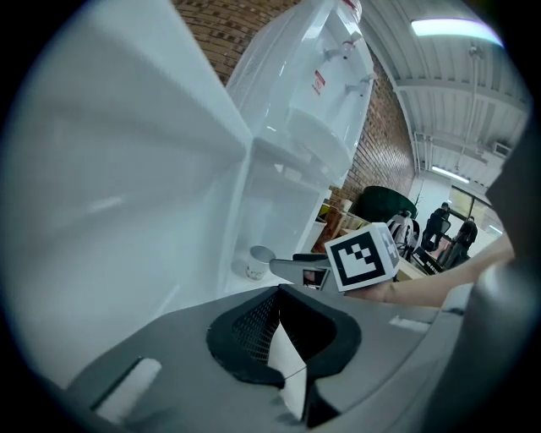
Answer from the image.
1. What distance separates pixel (242, 298) from the camera? (Unit: meters)
0.079
2. Where in the image can you see the cup?
(255, 260)
